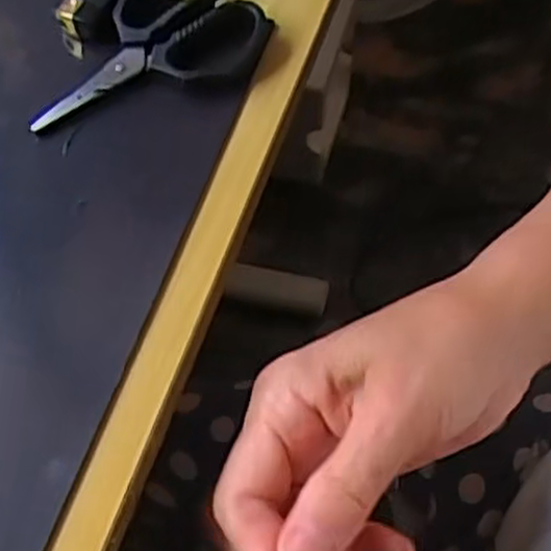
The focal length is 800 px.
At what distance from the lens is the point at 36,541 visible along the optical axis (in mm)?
233

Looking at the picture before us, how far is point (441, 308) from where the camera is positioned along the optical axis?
275 mm

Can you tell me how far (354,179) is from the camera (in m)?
1.354

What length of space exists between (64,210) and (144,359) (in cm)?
7.0

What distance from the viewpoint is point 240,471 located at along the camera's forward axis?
25.7cm

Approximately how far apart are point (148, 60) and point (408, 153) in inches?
43.59

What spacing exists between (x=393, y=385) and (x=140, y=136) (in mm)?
140

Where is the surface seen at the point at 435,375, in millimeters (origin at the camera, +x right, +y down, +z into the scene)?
(52, 33, 256)

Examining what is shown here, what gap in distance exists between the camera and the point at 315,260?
1239 millimetres

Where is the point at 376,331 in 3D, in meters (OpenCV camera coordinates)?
(0.034, 0.019, 0.270)

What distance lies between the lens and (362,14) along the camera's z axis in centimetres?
153.0

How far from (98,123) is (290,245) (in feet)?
3.048

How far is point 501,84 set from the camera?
145.2 centimetres

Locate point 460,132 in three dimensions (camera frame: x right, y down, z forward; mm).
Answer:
(327, -249, 1415)

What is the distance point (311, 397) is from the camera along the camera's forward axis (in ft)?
0.869

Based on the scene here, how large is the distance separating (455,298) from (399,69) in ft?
4.131

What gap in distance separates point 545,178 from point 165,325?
1219 millimetres

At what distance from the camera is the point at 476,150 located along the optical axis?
140.0 cm
